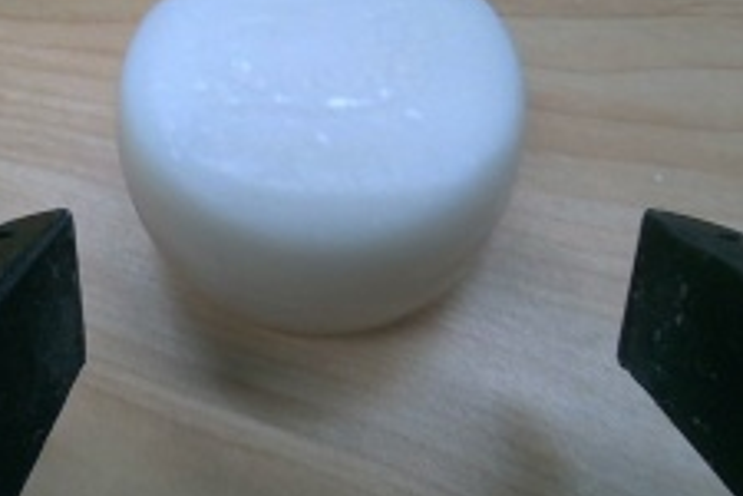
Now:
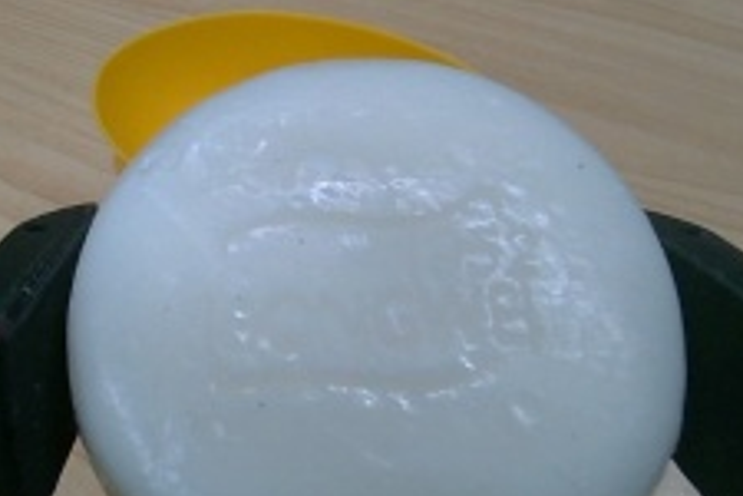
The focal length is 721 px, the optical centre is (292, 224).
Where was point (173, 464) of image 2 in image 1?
moved
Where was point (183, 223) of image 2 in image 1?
moved
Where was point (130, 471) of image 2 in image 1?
moved
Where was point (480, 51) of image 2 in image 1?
out of view
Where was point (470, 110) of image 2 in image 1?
moved
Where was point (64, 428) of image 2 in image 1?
on the gripper
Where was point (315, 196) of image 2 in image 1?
moved
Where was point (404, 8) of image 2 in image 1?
out of view
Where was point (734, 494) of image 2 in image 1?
on the gripper
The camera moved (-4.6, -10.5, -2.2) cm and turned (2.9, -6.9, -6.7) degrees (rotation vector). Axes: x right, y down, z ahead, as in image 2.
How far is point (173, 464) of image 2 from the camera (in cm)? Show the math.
Match in image 1: it moved, so can't triangulate
Depth by eye ≈ 6.7 cm
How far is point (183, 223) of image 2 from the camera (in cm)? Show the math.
Match in image 1: it moved, so can't triangulate
Depth by eye ≈ 7.5 cm
